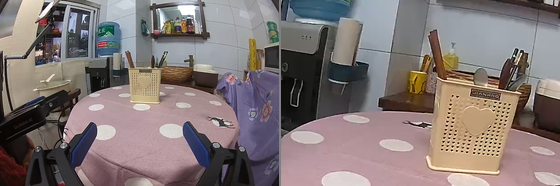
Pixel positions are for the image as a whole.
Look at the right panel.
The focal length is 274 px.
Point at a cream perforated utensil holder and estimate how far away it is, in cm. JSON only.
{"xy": [470, 124], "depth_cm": 45.4}
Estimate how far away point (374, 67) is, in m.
1.125
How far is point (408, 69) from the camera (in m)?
1.333
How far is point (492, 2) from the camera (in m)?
1.349
